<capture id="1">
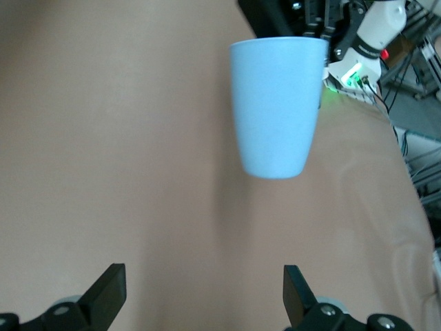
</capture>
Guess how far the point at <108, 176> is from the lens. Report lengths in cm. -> Roughly 49.3cm.
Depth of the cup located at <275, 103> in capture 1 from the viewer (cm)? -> Approximately 25.7cm.
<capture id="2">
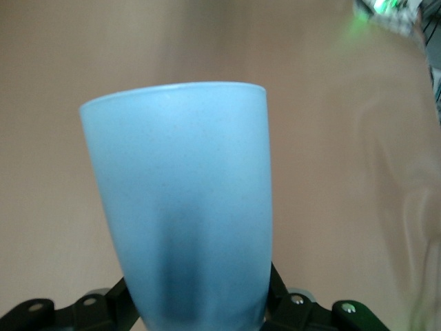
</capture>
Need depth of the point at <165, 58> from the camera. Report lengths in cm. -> The depth is 53.4cm.
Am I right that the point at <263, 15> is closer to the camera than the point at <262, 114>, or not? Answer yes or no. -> no
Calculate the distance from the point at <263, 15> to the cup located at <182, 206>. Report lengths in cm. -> Around 69.2cm, point to point.
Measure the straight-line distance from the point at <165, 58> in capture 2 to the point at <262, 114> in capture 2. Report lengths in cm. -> 49.8cm
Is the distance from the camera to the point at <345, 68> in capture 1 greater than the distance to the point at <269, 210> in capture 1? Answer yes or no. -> yes
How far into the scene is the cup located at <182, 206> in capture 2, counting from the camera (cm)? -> Estimated at 8.8cm.
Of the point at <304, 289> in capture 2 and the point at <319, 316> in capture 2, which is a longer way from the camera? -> The farther one is the point at <304, 289> in capture 2.
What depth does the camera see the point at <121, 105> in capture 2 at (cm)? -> 7.9cm, roughly.
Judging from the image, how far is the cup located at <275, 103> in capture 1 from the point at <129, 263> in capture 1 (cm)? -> 35.0cm or so.
